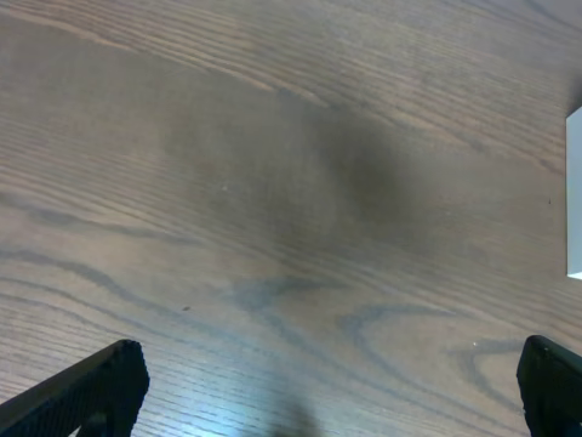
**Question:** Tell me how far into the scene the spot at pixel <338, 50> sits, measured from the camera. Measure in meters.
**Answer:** 0.445

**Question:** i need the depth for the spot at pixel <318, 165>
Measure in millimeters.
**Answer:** 401

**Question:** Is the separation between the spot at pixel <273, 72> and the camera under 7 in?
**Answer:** No

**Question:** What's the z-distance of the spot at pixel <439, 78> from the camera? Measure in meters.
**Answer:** 0.439

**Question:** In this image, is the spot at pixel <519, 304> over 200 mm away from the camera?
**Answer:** Yes

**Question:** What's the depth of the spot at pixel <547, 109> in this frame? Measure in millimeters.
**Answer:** 431

